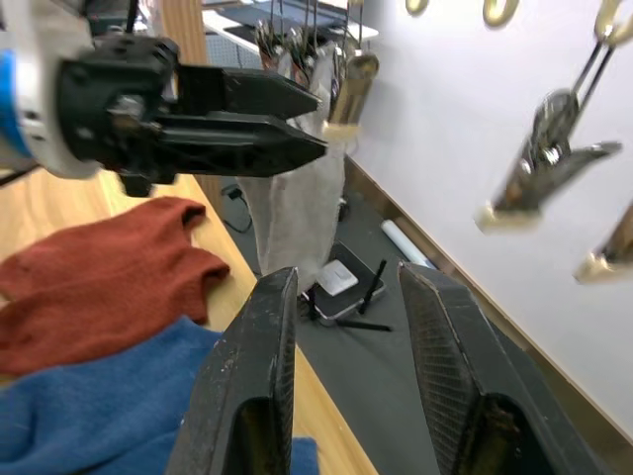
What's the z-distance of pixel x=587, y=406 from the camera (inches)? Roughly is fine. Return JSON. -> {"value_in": 36}
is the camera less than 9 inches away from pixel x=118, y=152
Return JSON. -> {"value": true}
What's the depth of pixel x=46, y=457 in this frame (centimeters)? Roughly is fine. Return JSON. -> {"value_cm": 22}
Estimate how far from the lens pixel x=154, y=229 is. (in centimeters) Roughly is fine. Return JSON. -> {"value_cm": 38}
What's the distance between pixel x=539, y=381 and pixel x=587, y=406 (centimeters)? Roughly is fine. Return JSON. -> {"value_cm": 110}
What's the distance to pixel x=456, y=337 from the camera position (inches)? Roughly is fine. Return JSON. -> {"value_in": 3}
